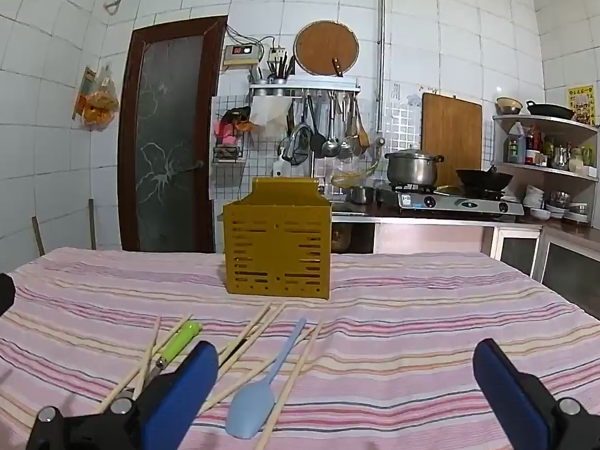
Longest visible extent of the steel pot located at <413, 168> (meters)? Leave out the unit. 0.231
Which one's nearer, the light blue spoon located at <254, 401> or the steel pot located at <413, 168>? light blue spoon
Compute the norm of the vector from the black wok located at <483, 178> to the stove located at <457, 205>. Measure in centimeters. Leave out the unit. 26.7
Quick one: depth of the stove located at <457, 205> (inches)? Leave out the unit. 52.3
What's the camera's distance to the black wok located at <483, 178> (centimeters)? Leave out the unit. 142.6
